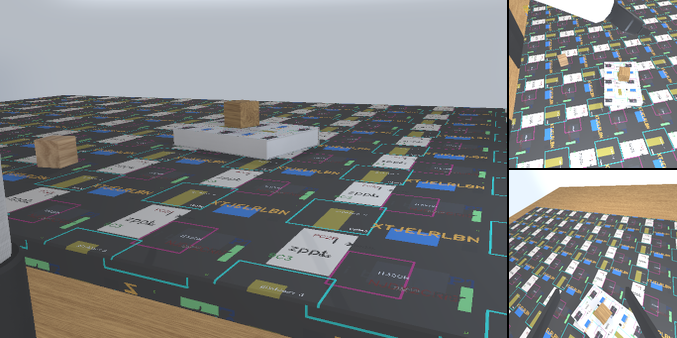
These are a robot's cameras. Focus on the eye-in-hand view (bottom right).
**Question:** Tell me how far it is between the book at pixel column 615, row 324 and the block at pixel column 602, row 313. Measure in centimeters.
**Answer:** Estimated: 6.6 cm.

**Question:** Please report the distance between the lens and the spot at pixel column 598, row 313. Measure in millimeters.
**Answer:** It's 278 mm away.

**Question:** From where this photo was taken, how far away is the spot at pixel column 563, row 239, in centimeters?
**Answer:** It's 64.2 cm away.

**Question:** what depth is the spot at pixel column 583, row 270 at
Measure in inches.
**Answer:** About 18.3 in.

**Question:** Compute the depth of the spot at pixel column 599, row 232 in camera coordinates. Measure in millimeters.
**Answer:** Around 630 mm.

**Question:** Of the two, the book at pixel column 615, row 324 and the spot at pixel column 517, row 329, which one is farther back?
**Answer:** The more distant is the spot at pixel column 517, row 329.

